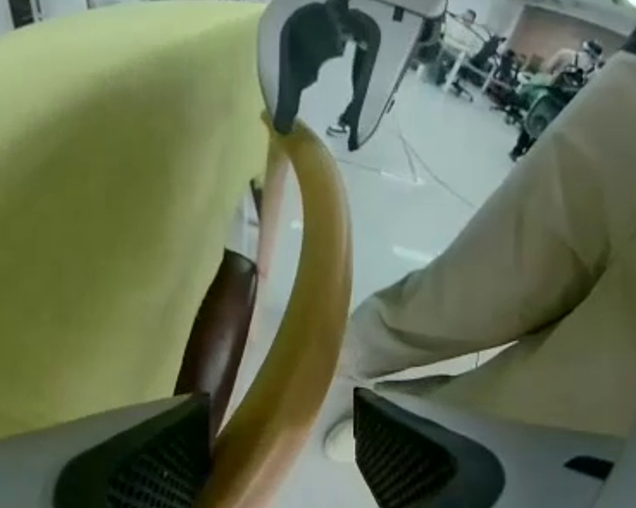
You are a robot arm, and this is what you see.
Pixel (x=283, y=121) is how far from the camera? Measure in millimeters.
About 179 mm

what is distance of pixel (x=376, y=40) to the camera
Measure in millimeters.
About 140 mm

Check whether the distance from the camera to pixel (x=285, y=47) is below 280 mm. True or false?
True

